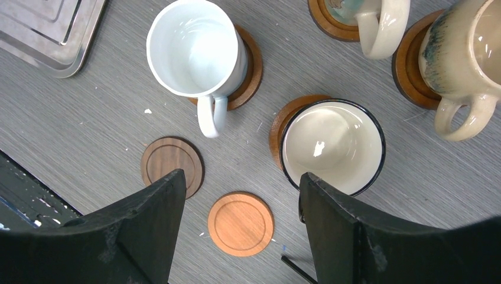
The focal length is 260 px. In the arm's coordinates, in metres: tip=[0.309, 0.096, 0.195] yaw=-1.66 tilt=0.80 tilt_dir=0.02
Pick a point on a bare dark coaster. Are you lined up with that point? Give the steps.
Bare dark coaster: pixel (415, 90)
Going straight down, the gripper lands at: (261, 148)
Offset right in the picture ~ 0.175 m
Offset up in the picture ~ 0.070 m
Picture right, in the arm's axes = (cos(yaw), sin(yaw)) = (cos(-1.66), sin(-1.66)) = (-0.089, -0.996)
Picture up, in the arm's axes = (-sin(yaw), cos(yaw)) = (0.996, -0.089)
Move = offset right * picture right + offset up * picture up = 0.175 * (-0.089, -0.996) + 0.070 * (0.996, -0.089) = (0.054, -0.181) m
Goal = tip + move = (0.309, 0.096) + (0.054, -0.181) = (0.363, -0.085) m
Length of the move = sqrt(0.054**2 + (-0.181)**2) = 0.189 m
Lined up (within 0.02 m)? 0.189 >= 0.02, so no
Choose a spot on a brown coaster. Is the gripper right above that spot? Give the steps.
Brown coaster: pixel (171, 154)
Going straight down, the gripper lands at: (261, 148)
Offset right in the picture ~ -0.121 m
Offset up in the picture ~ -0.009 m
Picture right, in the arm's axes = (cos(yaw), sin(yaw)) = (cos(-1.66), sin(-1.66)) = (-0.089, -0.996)
Picture up, in the arm's axes = (-sin(yaw), cos(yaw)) = (0.996, -0.089)
Move = offset right * picture right + offset up * picture up = -0.121 * (-0.089, -0.996) + (-0.009) * (0.996, -0.089) = (0.002, 0.121) m
Goal = tip + move = (0.309, 0.096) + (0.002, 0.121) = (0.311, 0.217) m
Length of the move = sqrt(0.002**2 + 0.121**2) = 0.121 m
Lined up (within 0.02 m)? 0.121 >= 0.02, so no
